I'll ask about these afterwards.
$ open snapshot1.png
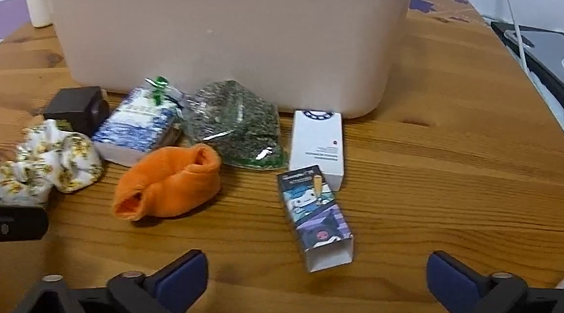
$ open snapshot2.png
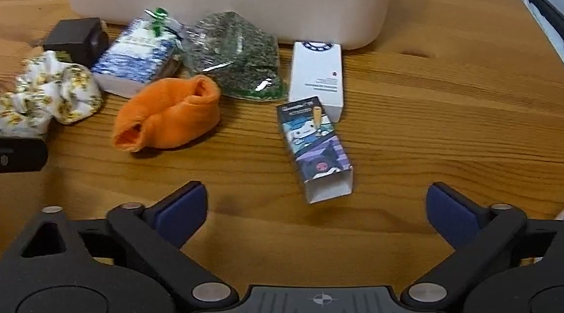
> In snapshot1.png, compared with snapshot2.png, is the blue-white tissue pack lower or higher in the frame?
lower
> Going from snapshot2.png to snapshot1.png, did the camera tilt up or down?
up
